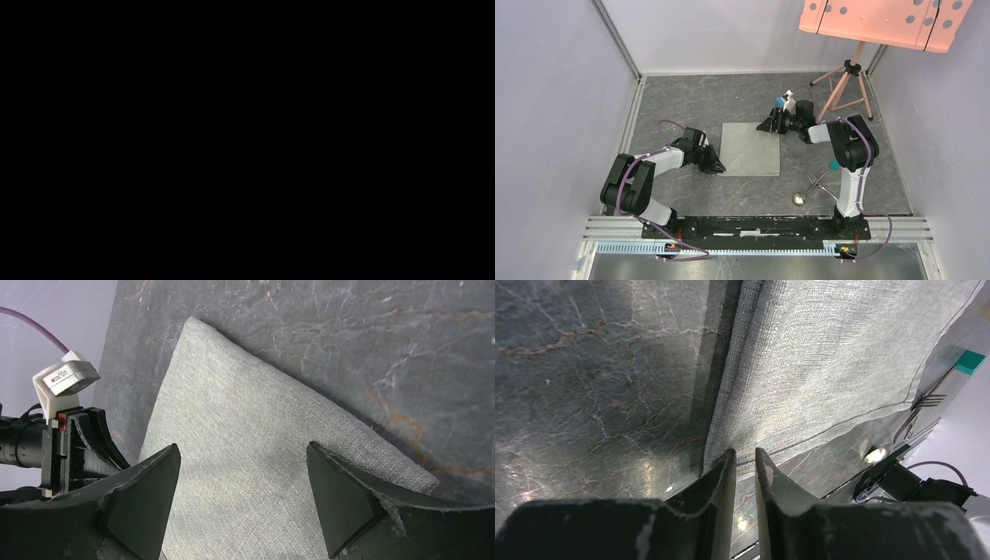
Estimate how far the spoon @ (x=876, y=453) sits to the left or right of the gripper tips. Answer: right: 199 millimeters
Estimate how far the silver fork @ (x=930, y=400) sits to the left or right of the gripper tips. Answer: right: 305 millimeters
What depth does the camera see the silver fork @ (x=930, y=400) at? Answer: 410 millimeters
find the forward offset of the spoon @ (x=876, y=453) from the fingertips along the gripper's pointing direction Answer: 120 millimeters
